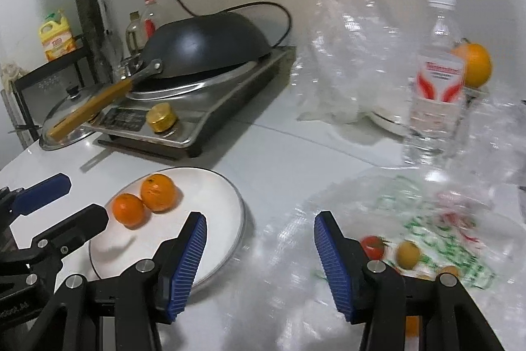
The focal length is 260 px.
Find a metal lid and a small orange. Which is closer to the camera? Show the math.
Metal lid: at (76, 98), depth: about 56.0 cm
Small orange: at (159, 195), depth: about 26.6 cm
Depths: 26.6 < 56.0
Answer: small orange
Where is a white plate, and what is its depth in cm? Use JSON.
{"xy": [118, 248], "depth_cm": 23.6}
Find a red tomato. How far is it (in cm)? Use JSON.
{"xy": [372, 246], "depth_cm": 19.2}
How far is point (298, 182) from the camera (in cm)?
31.2
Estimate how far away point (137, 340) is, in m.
0.043
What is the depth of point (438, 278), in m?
0.061
